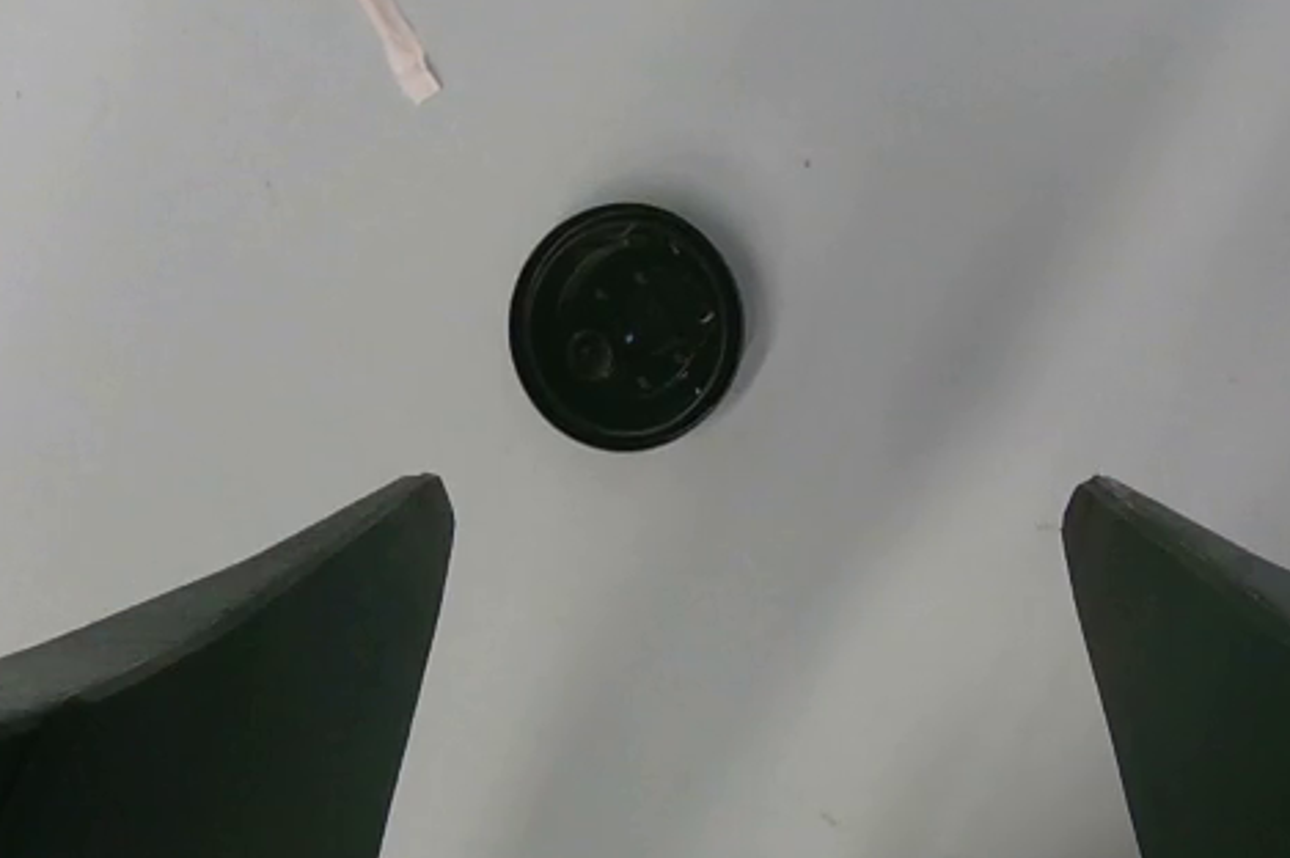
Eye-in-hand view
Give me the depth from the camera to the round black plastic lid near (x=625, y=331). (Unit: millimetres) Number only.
405
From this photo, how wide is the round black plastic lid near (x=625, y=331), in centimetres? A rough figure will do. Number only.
9
